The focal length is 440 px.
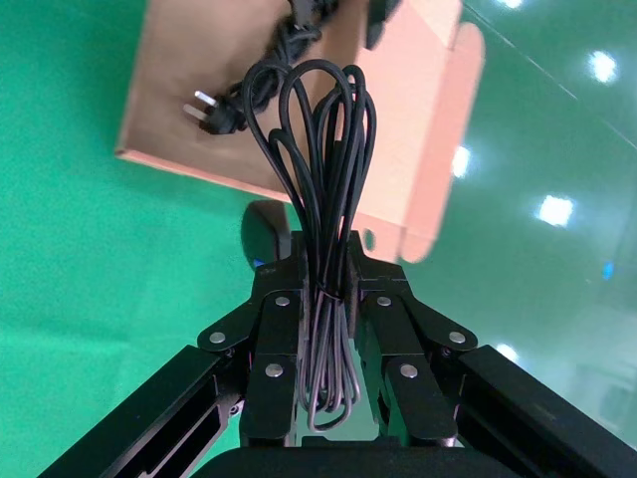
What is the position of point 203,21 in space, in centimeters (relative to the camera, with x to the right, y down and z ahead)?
(-9.8, -18.6, 36.8)

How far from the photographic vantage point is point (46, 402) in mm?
361

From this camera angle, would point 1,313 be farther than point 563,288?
No

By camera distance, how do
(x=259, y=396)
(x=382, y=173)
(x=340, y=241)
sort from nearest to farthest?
(x=259, y=396) → (x=340, y=241) → (x=382, y=173)

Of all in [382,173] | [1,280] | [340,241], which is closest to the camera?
[340,241]

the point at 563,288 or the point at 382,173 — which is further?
the point at 563,288

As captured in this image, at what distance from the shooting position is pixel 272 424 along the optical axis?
0.07m

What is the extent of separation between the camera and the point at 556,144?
2.224ft

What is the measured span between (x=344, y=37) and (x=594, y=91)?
525 mm

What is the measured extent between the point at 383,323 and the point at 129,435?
0.197 ft

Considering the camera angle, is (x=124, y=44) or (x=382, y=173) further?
(x=382, y=173)

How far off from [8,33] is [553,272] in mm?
777

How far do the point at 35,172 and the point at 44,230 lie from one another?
1.82 inches

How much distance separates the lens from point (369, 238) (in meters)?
0.49

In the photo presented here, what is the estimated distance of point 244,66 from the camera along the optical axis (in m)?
0.39

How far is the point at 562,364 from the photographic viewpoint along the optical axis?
2.637 ft

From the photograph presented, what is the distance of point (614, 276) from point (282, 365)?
0.95m

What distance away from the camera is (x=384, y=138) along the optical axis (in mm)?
481

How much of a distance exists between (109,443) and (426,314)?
77 millimetres

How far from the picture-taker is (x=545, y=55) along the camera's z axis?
2.069ft

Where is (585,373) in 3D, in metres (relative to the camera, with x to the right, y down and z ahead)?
(0.519, 0.262, 0.856)

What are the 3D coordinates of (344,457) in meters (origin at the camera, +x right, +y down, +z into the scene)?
(0.004, 0.032, 0.064)

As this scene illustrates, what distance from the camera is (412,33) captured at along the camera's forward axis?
0.48 m
